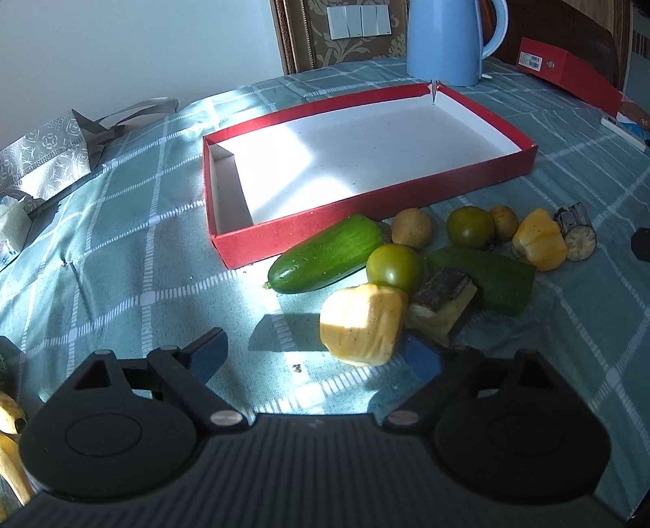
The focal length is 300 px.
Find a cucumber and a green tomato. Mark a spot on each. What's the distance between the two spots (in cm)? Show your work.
Cucumber: at (339, 250), depth ~ 17.9 cm
Green tomato: at (393, 265), depth ~ 16.4 cm
Offset across the image ~ 3.0 cm
Depth offset = 17.9 - 16.4 = 1.5 cm
Total distance = sqrt(offset across the image**2 + depth offset**2) = sqrt(3.0**2 + 1.5**2) = 3.4 cm
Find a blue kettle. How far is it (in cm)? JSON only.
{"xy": [445, 50], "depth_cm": 41.0}
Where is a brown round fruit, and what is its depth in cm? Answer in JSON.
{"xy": [411, 230], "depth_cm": 19.4}
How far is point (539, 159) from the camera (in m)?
0.27
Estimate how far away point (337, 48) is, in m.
0.62
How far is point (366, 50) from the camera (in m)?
0.64
